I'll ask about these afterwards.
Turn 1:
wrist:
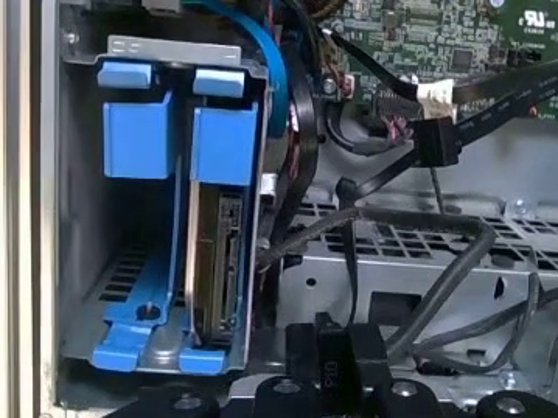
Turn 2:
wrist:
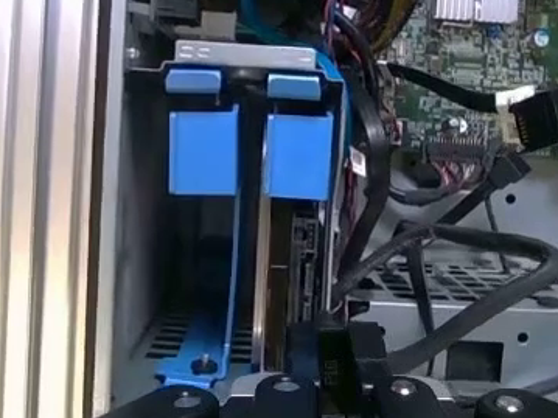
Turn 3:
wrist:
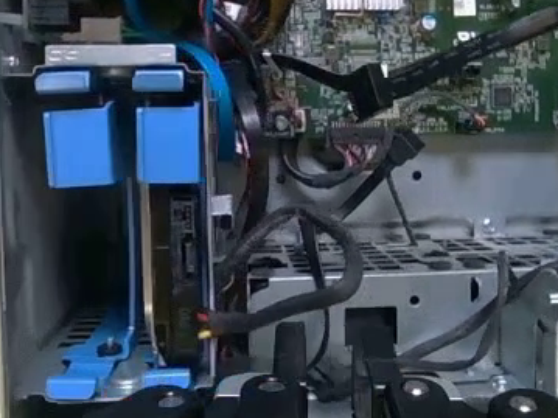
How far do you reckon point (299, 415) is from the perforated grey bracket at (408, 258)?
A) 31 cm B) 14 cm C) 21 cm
C
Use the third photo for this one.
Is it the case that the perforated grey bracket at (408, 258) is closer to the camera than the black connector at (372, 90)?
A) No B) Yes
A
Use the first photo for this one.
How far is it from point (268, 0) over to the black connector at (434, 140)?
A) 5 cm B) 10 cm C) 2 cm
B
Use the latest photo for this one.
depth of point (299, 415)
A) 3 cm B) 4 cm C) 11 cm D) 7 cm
C
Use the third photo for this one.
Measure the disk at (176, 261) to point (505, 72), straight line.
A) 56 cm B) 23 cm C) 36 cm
B
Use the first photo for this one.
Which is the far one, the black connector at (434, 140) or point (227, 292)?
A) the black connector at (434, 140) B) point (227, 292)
B
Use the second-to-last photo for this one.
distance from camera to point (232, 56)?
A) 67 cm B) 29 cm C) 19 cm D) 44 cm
C
